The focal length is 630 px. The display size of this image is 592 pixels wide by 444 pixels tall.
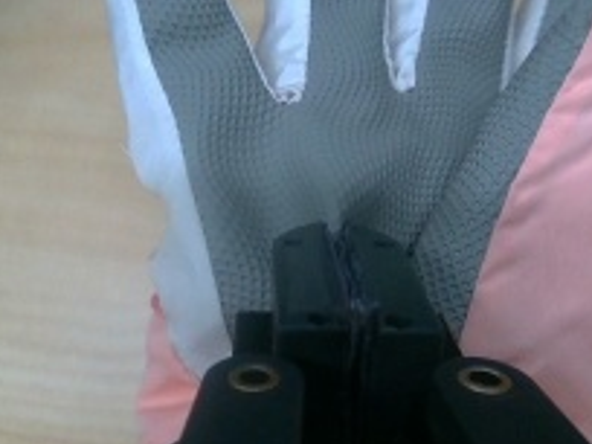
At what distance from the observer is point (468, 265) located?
0.390 feet

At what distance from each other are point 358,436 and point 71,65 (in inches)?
10.40

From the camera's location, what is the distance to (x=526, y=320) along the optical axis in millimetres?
119

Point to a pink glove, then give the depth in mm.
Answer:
[410, 123], 144 mm

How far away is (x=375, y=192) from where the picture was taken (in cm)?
13.5

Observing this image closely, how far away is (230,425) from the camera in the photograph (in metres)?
0.064

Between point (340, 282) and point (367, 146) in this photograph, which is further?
point (367, 146)

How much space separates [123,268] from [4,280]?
1.88 inches

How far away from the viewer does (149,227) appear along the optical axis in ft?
0.770

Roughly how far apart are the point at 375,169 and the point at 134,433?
11.5cm

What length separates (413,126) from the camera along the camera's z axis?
0.144m

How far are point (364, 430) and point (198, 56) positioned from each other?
0.088 metres

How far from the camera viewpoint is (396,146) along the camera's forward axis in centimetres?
14.1

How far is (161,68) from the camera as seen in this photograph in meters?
0.131

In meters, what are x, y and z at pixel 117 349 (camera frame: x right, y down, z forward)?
(-0.060, 0.043, 0.208)

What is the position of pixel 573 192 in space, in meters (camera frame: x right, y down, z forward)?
(0.054, -0.006, 0.125)

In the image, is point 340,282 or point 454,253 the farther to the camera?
point 454,253

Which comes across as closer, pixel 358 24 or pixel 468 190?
pixel 468 190
